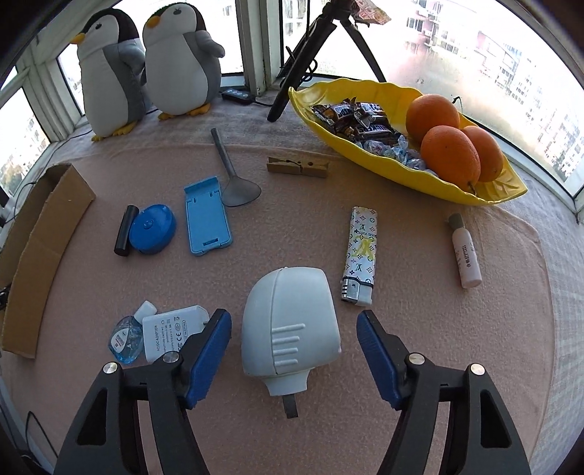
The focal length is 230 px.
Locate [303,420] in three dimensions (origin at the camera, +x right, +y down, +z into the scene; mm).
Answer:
(7, 111, 121)

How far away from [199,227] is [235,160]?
0.308ft

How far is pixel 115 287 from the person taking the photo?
163 mm

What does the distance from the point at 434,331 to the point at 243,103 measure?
38.9 cm

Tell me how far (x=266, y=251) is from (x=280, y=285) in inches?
2.80

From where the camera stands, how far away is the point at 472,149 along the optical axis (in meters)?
0.155

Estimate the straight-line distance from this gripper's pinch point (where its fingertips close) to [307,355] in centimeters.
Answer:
3.5

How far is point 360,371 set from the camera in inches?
5.32

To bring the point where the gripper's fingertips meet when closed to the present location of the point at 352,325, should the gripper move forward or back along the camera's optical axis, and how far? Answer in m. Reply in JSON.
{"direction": "forward", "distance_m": 0.021}

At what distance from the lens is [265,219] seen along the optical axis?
0.191 meters

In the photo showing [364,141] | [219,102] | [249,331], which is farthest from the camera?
[219,102]

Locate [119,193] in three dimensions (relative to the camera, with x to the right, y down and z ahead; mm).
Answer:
(-223, -77, 218)

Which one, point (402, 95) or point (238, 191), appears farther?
point (402, 95)

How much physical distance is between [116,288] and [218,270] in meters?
0.109

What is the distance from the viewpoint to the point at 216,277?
168 mm

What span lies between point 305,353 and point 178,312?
89 millimetres

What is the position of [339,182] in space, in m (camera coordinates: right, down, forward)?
(0.045, -0.069, 0.211)

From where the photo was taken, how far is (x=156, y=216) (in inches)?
7.10

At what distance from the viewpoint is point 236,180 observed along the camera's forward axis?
205 mm

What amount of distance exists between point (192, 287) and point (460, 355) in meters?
0.225

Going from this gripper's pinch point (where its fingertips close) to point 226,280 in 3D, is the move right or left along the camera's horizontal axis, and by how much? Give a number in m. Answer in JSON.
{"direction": "left", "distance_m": 0.052}

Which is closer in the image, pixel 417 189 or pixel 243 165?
pixel 417 189

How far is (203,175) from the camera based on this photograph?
0.220 metres

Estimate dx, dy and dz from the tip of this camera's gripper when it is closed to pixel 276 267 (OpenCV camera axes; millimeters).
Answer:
(-14, -26, 42)

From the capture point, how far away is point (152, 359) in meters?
0.117

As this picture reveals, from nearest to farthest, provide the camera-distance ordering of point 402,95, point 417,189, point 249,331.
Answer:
point 249,331 < point 417,189 < point 402,95

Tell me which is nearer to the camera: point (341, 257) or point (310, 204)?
point (341, 257)
